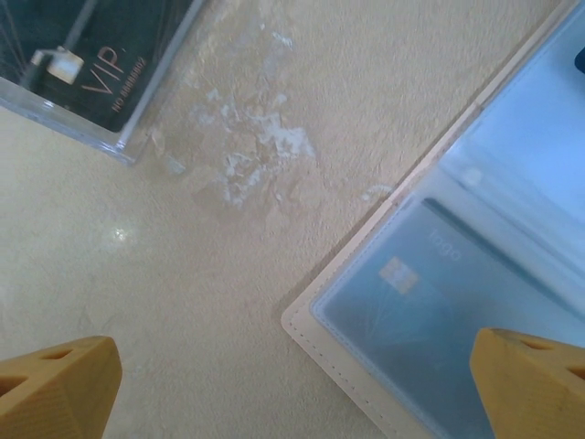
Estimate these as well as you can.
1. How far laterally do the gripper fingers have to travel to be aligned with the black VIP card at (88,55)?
80 mm left.
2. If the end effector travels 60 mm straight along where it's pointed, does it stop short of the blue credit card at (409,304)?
No.
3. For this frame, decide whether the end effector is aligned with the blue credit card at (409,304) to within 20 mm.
No.
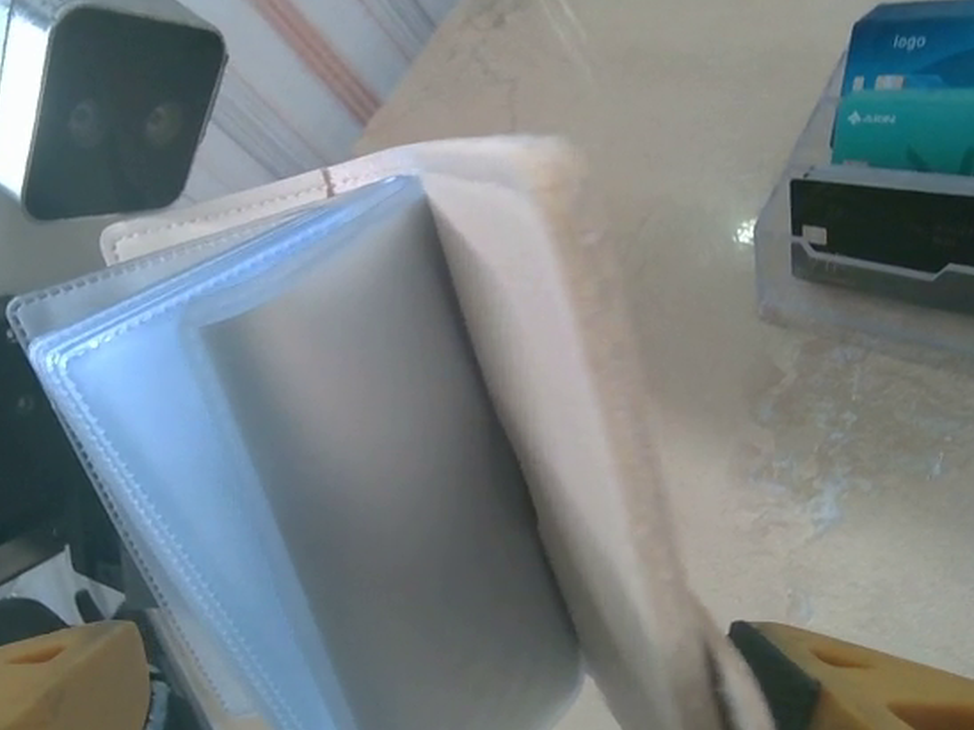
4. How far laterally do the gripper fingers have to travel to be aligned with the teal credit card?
189 mm right.
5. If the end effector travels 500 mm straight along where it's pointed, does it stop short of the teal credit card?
No.
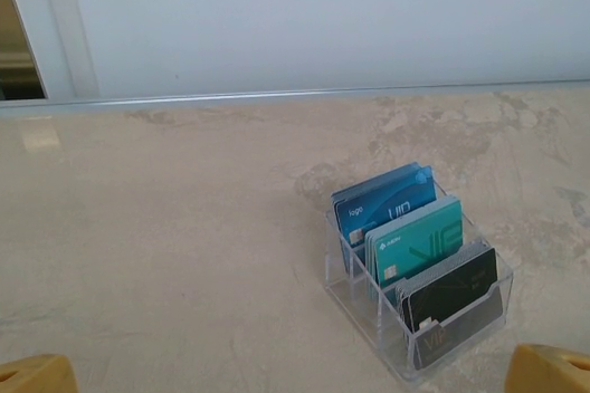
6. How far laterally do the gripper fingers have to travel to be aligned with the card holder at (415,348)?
83 mm right.
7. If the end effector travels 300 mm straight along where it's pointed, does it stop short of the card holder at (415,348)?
No.
